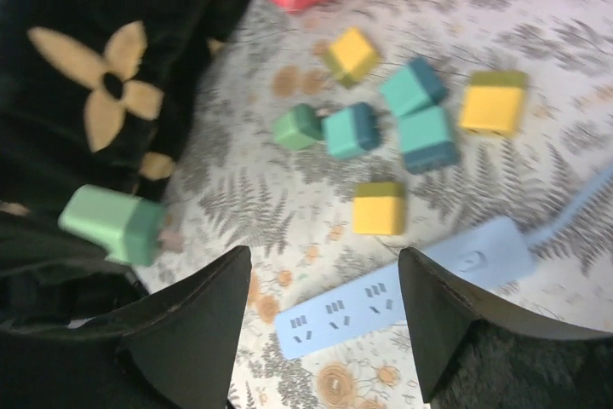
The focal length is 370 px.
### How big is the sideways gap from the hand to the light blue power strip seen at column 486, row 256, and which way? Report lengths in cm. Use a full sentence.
The off-center distance of the light blue power strip seen at column 486, row 256 from the gripper centerline is 11.4 cm right.

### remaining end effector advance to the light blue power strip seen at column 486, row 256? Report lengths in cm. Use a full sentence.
Looking down the gripper's axis, the fingertips are behind the light blue power strip seen at column 486, row 256 by 5.9 cm.

